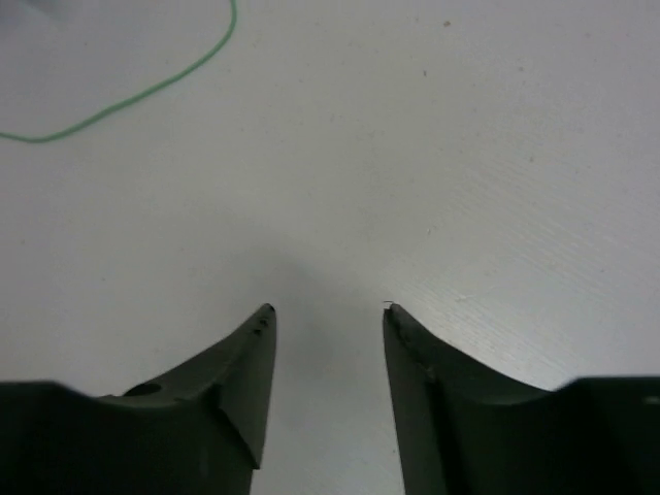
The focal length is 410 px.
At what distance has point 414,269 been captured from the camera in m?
0.292

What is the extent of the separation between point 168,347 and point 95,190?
15.0 cm

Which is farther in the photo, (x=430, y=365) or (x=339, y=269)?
(x=339, y=269)

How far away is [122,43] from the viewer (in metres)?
0.364

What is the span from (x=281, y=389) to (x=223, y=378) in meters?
0.222

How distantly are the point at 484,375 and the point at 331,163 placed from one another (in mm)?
253

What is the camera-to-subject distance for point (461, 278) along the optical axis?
0.286 meters

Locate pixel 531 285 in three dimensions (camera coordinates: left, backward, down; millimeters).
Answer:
(-136, -279, 24)

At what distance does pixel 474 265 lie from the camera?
0.940ft

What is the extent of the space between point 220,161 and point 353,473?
0.254 meters

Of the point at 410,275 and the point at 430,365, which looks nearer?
the point at 430,365

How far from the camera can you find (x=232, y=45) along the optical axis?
0.347m

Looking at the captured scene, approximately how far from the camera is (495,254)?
11.25 inches

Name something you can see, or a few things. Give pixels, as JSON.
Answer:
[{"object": "cable", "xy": [134, 98]}]

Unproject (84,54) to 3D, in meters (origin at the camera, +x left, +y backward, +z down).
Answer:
(0.231, -0.368, -0.180)

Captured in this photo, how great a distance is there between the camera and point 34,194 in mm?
349

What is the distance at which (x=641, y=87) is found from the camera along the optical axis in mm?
292
